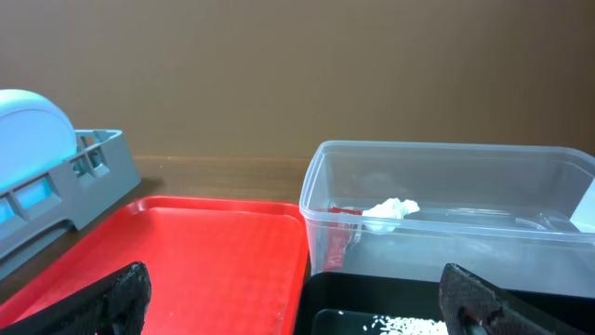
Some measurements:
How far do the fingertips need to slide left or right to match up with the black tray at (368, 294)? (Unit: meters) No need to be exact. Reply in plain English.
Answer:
Centering the tool tip on the black tray at (368, 294) calls for a sideways translation of 0.07 meters right.
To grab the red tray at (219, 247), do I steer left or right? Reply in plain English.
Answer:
Relative to my fingers, the red tray at (219, 247) is on my left.
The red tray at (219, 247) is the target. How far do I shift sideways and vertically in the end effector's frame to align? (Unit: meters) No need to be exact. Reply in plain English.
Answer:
To center the red tray at (219, 247) on the tool axis, the gripper moves 0.10 meters left and 0.19 meters down.
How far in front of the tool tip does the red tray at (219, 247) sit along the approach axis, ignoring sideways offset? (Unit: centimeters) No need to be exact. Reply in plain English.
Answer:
For the fingertips to be even with the red tray at (219, 247), the arm must advance 24 centimeters.
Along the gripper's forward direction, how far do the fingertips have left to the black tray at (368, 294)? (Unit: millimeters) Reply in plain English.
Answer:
Along the tool axis, the black tray at (368, 294) sits beyond the tool tip by 140 millimeters.
